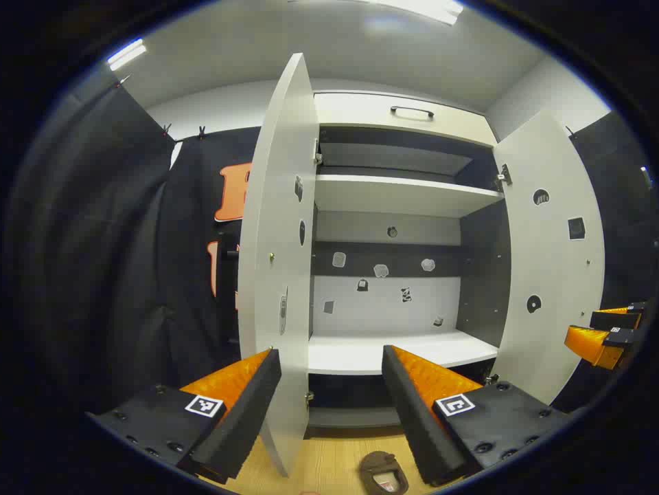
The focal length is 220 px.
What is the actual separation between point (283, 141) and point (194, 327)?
1.046 metres

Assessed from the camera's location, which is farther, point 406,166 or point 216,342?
point 216,342

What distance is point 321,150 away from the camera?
0.607 m

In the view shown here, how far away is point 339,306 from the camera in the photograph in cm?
65.7

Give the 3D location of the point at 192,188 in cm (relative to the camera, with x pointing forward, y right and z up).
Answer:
(91.1, -68.6, 34.1)

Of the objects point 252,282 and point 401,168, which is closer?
point 252,282

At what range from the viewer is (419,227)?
2.234ft

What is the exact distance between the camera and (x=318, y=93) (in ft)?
1.658

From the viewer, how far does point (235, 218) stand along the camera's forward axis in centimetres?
89.5

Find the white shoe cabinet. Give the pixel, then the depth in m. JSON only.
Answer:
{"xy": [404, 196], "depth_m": 0.523}

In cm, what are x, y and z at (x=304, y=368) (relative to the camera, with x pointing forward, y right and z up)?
(35.5, -4.8, -25.9)

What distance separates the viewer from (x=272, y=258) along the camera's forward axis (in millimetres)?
195

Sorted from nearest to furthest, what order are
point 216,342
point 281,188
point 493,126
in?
point 281,188
point 493,126
point 216,342

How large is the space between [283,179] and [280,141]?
47mm

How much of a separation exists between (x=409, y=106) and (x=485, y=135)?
0.821ft

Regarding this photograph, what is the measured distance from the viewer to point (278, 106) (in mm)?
177

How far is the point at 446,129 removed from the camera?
0.458 m

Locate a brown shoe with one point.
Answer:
[382,473]

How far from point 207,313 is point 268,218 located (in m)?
0.935
